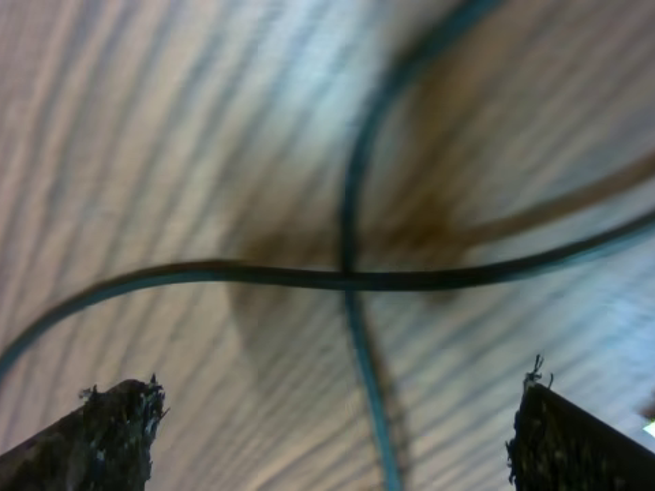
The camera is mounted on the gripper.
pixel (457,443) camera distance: 0.140 m
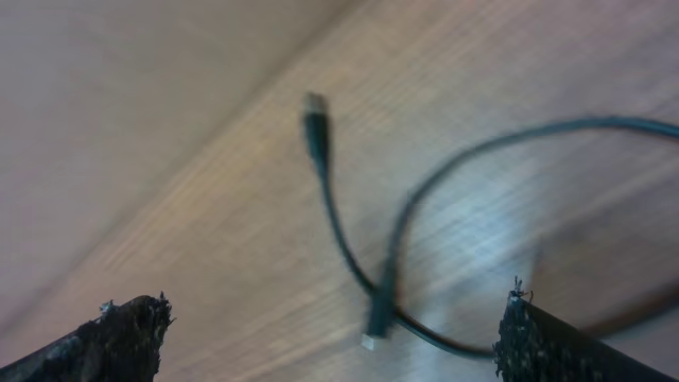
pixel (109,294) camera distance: 0.289 m
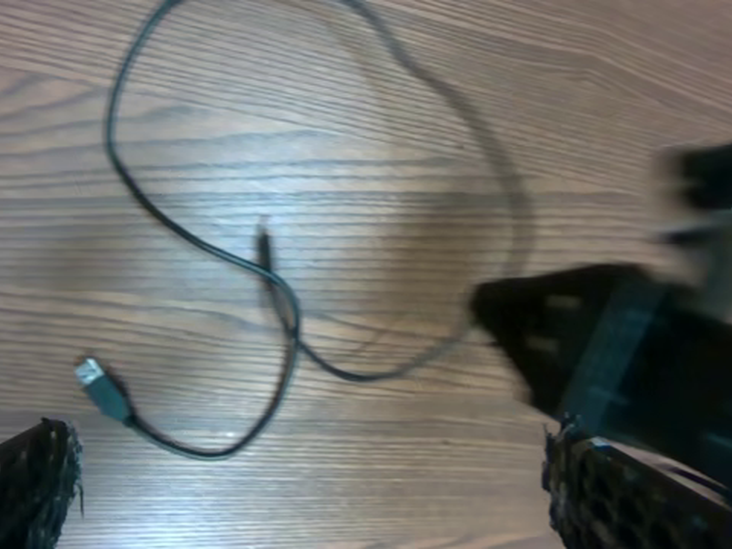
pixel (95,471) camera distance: 0.283 m
